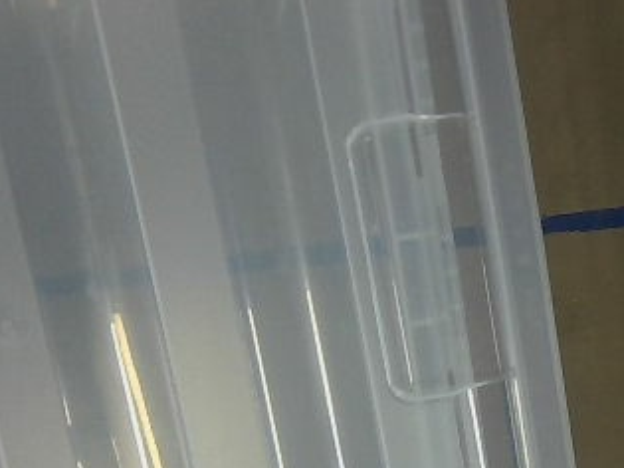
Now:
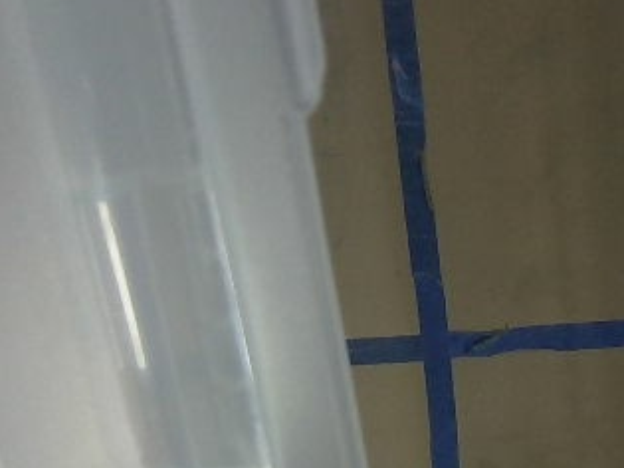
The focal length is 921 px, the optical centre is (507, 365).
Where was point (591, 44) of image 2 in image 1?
[592, 16]
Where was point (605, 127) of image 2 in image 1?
[604, 71]
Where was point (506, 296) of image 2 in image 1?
[543, 193]
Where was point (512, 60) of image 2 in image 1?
[540, 29]
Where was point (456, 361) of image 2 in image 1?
hidden
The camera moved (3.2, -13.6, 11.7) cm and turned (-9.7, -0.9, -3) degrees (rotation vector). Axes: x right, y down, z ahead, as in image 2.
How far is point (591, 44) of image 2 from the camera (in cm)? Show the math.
In image 1: (592, 16)
Lens distortion: small
Corrected for the turn = (592, 16) rotated by (9.7, 0.9, 3) degrees = (638, -171)
Parallax in y = -171 - 44 = -215 px
Pixels from centre = -171 - 365 = -536 px
Depth = (focal length * move down - pixels from centre * move ahead) / parallax = (921 * (-13.6) - (-536) * 11.7) / (-215) = (-12525.6 - (-6271.2)) / (-215) = -6254.4 / (-215) = 29.1 cm
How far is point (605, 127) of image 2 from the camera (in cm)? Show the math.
In image 1: (604, 71)
Lens distortion: small
Corrected for the turn = (604, 71) rotated by (9.7, 0.9, 3) degrees = (647, -107)
Parallax in y = -107 - 127 = -234 px
Pixels from centre = -107 - 365 = -472 px
Depth = (focal length * move down - pixels from centre * move ahead) / parallax = (921 * (-13.6) - (-472) * 11.7) / (-234) = (-12525.6 - (-5522.4)) / (-234) = -7003.2 / (-234) = 29.9 cm
